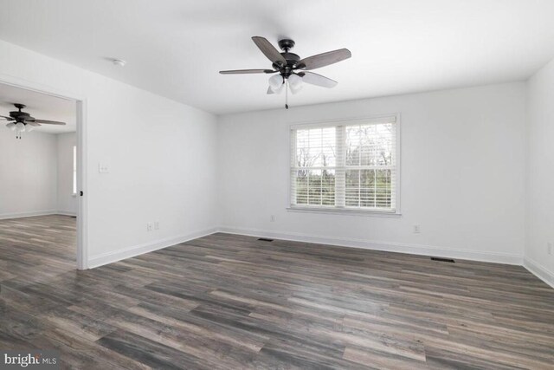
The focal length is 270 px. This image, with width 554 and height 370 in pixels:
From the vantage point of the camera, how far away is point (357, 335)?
2.06 m

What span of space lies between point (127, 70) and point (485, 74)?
182 inches

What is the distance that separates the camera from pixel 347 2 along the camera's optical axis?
6.94 feet

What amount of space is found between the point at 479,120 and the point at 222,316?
14.1 feet

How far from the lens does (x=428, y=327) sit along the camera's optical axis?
217cm

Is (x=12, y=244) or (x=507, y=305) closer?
(x=507, y=305)

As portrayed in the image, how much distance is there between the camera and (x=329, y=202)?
5012 mm

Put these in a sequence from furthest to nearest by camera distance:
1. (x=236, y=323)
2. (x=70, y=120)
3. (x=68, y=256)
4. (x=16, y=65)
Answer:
(x=70, y=120) → (x=68, y=256) → (x=16, y=65) → (x=236, y=323)

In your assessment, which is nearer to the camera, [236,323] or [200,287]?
[236,323]

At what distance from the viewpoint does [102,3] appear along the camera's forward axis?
2.12 m

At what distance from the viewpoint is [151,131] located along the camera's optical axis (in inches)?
175

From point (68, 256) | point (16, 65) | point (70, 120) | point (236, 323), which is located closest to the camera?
point (236, 323)

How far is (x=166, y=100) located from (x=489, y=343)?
5117mm

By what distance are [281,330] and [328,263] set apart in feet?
6.00

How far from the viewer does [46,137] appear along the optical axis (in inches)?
329

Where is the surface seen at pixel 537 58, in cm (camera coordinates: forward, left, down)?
(305, -292, -142)

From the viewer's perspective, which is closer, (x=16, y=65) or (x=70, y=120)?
(x=16, y=65)

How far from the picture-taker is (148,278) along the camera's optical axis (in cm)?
321

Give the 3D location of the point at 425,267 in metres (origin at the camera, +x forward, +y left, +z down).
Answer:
(3.67, -2.00, 1.11)

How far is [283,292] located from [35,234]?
18.6 feet

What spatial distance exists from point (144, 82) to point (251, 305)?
3.40 meters

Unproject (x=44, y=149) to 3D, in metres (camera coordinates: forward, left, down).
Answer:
(8.34, 7.11, -1.09)

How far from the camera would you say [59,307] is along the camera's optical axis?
248 centimetres
